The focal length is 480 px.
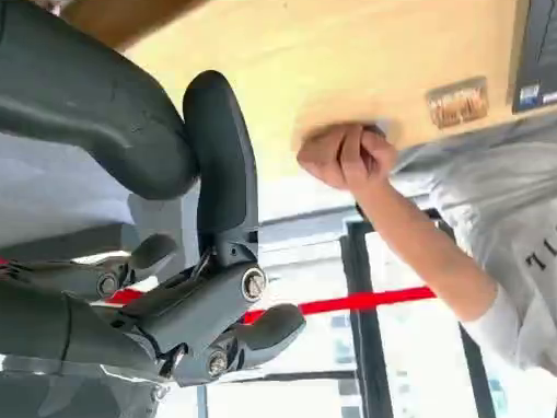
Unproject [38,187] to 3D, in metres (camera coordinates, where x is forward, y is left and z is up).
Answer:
(2.516, 1.351, 0.119)

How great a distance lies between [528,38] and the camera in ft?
1.399

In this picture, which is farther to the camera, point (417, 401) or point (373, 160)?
point (417, 401)

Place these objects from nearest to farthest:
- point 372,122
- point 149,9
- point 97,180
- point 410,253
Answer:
point 149,9 < point 372,122 < point 410,253 < point 97,180

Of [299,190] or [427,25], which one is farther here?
[299,190]

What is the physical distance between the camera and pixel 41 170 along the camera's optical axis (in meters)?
2.294

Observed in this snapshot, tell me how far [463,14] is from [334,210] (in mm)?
3145

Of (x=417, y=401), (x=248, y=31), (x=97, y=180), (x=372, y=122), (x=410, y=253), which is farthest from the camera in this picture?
(x=417, y=401)

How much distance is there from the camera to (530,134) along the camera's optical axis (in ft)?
3.016

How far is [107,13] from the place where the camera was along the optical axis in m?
0.179

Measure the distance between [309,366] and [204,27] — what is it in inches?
139.68

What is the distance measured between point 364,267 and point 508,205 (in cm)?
275.5

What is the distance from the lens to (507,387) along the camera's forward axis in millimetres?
3137

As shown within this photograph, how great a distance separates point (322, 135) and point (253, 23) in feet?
0.744

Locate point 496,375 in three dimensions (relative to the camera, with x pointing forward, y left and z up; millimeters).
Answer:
(3165, -1344, -1044)

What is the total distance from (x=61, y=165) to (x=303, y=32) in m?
2.201

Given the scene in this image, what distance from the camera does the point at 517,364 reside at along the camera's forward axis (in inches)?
35.38

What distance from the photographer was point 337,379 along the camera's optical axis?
3.540 metres

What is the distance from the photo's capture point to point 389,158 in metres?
0.590

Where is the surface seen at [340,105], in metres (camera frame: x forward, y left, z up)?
(0.526, -0.066, 0.113)

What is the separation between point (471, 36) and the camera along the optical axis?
0.433 metres

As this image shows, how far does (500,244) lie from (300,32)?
692 mm

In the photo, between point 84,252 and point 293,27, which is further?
point 84,252
